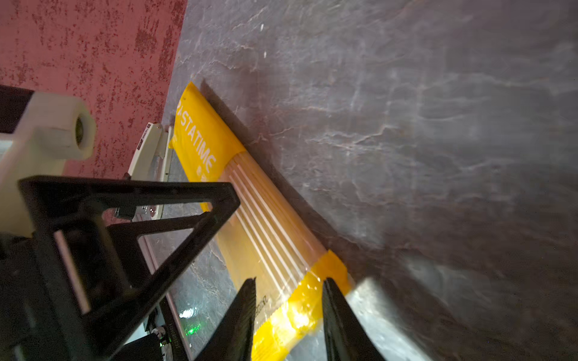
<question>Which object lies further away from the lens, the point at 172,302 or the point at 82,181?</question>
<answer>The point at 172,302.</answer>
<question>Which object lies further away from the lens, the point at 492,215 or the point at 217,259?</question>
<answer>The point at 217,259.</answer>
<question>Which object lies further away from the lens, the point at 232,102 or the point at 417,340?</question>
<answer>The point at 232,102.</answer>
